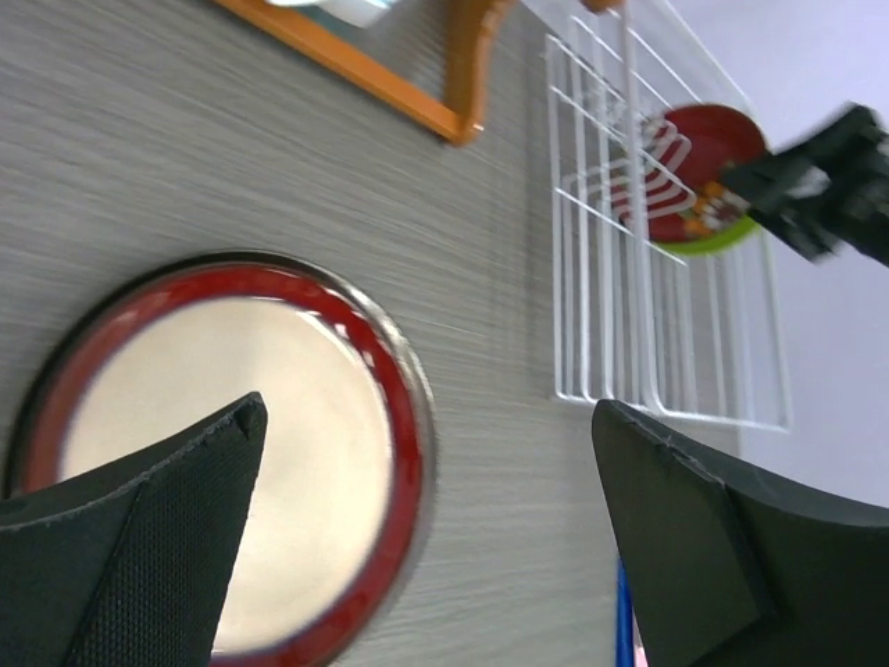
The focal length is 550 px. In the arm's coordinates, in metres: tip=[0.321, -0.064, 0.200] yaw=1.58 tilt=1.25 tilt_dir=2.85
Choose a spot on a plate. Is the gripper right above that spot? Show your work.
Plate: at (209, 330)
Going straight down, the gripper lands at: (200, 438)
Offset right in the image ≈ -0.008 m
Offset up in the image ≈ 0.053 m
Image right, in the arm's axes = (cos(yaw), sin(yaw)) = (cos(1.58), sin(1.58)) = (-0.009, 1.000)
Image up, in the arm's axes = (-sin(yaw), cos(yaw)) = (-1.000, -0.009)
Move = offset right × image right + offset up × image up = -0.008 × (-0.009, 1.000) + 0.053 × (-1.000, -0.009) = (-0.053, -0.008) m
New position = tip + move = (0.321, -0.064) + (-0.053, -0.008) = (0.268, -0.072) m
Distance to move = √((-0.053)² + (-0.008)²) = 0.054 m
Lined up (within 0.02 m)? 0.054 ≥ 0.02, so no
